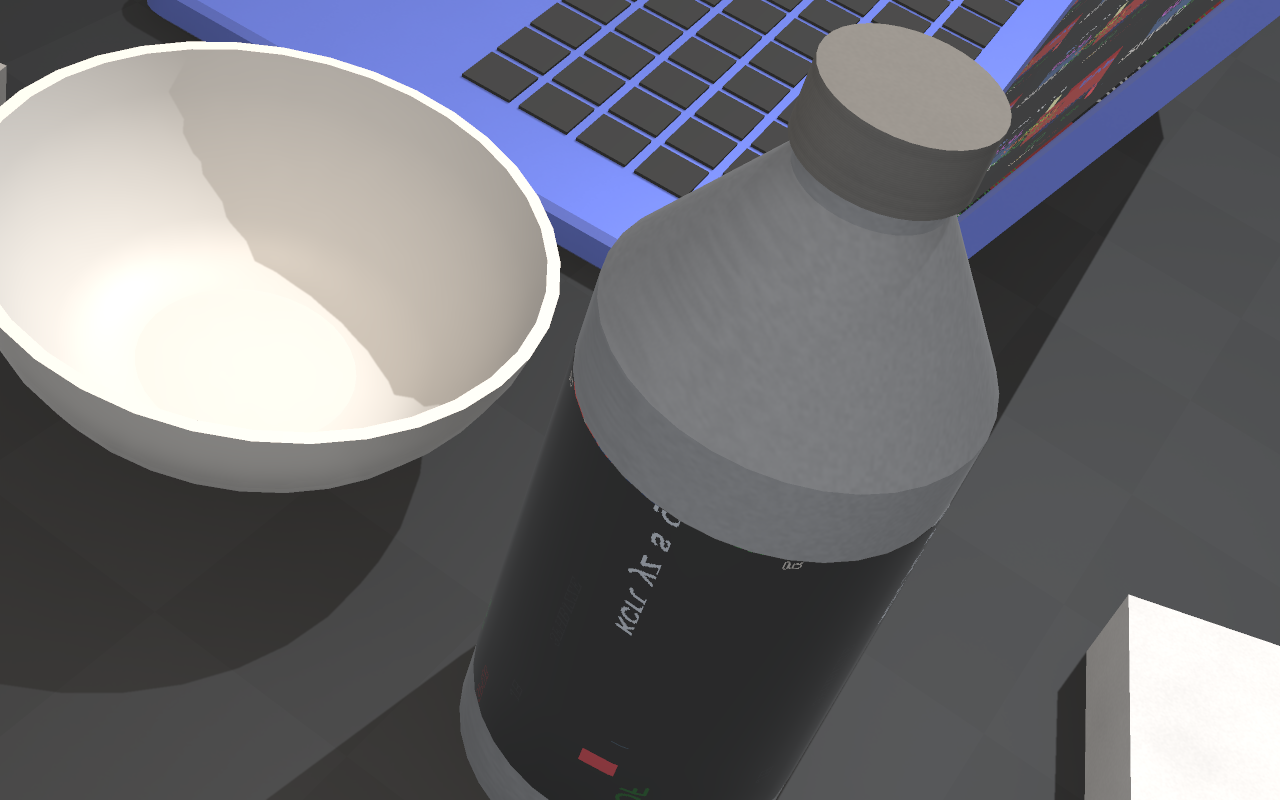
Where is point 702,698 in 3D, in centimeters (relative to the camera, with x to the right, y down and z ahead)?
(1.1, 5.1, 30.2)

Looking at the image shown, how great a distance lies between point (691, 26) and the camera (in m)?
0.54

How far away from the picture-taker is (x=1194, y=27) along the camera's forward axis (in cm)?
36.3

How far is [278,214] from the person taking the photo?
43.1 cm

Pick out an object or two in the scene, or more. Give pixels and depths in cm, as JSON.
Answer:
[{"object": "bowl", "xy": [262, 263], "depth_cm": 43.0}]

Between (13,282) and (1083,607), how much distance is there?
260 millimetres

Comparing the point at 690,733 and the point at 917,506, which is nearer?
the point at 917,506

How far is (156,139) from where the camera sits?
1.368ft

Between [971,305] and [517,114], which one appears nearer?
[971,305]

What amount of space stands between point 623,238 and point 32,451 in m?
0.16

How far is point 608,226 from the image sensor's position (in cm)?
46.4

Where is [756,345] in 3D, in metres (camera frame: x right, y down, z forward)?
(0.017, -0.008, 0.262)

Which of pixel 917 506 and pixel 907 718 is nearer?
pixel 917 506

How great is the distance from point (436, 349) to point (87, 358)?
7.9 centimetres

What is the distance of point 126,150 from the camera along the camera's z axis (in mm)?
412

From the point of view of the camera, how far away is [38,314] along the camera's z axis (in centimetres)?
38.4

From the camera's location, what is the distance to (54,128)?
0.40 m

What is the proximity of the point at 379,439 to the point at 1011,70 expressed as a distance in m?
0.31
